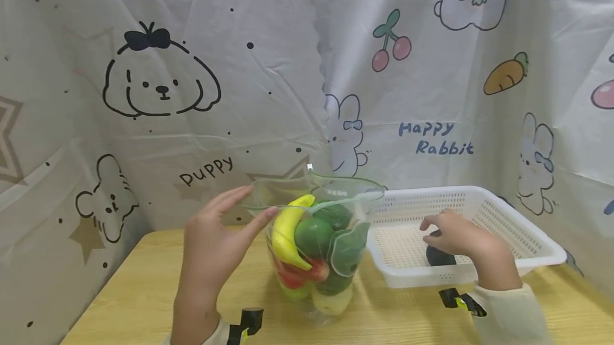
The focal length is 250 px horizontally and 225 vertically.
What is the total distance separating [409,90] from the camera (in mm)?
620

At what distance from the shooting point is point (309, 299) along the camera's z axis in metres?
0.48

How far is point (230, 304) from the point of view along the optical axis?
49.3 centimetres

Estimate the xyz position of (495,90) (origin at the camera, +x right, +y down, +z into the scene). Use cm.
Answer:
(46.9, -22.8, 61.6)

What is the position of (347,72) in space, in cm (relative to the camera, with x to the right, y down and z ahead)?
(9.0, -24.5, 55.6)

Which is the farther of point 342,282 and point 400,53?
point 400,53

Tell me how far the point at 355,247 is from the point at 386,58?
1.503 feet

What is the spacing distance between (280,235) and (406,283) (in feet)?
0.96

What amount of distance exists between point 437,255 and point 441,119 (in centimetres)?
37.1

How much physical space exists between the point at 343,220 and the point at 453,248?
0.17m

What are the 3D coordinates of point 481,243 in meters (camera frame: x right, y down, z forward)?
(0.234, 0.105, 0.336)

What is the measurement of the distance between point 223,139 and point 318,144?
0.726 feet

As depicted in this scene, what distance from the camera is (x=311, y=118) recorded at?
1.929 ft

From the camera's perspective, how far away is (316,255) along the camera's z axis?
1.222 ft

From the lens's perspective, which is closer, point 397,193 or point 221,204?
point 221,204

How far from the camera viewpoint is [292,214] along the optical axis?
1.375ft

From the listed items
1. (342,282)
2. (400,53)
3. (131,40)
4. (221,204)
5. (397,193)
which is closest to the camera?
(221,204)

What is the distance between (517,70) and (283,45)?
0.55m

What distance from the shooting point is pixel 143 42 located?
49.6 cm

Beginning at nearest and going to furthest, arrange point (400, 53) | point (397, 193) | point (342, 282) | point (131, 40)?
point (342, 282)
point (131, 40)
point (400, 53)
point (397, 193)

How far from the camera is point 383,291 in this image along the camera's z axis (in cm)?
50.8

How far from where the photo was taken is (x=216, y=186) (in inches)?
25.74
